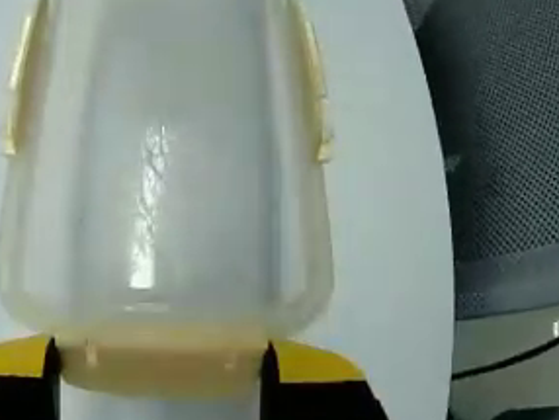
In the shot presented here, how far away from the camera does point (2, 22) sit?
22.5cm

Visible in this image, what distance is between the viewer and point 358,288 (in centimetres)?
23.9

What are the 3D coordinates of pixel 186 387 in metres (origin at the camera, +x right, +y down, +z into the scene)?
(-0.024, 0.053, 0.113)

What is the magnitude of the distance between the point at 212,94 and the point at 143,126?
0.112 ft

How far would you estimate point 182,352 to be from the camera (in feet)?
0.359

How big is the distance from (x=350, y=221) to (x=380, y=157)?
1.86 inches

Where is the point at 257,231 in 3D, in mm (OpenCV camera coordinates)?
(-10, 9, 179)

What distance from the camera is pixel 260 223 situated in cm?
18.0

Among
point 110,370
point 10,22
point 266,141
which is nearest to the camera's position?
point 110,370

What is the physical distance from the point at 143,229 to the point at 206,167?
3.8cm

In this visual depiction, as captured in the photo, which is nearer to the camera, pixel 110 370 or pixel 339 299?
pixel 110 370

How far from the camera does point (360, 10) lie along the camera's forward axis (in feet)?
0.945

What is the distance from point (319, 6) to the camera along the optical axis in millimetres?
281

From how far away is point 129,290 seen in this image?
6.31 inches

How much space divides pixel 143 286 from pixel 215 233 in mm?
38

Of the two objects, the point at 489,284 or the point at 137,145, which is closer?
the point at 137,145

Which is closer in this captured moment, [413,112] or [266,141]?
[266,141]

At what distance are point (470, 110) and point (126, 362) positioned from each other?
0.292m

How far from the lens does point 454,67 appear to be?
0.307 m

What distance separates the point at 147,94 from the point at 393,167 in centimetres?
16.2

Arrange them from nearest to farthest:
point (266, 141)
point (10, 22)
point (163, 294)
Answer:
point (163, 294)
point (266, 141)
point (10, 22)

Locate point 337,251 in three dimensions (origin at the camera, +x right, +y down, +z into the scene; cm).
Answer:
(3.4, 2.4, 24.1)

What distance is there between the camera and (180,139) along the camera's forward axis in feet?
0.581
